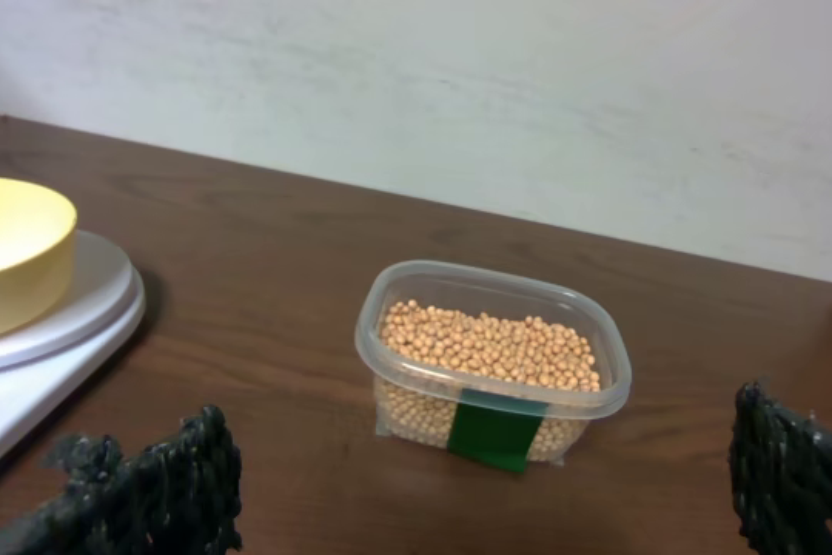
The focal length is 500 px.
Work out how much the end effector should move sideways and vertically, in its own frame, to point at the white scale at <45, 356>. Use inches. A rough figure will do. left by 9, down by 3
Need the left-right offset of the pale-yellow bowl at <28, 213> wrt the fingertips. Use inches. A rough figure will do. left by 11
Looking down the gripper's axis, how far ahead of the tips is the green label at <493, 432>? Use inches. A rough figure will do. 6
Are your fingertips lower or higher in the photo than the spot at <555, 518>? higher
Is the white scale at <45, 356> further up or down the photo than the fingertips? up
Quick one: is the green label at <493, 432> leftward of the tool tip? no
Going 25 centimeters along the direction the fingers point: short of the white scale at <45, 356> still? no
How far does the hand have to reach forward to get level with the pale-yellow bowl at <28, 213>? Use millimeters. 215
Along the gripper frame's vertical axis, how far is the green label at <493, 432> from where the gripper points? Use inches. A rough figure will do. down by 5
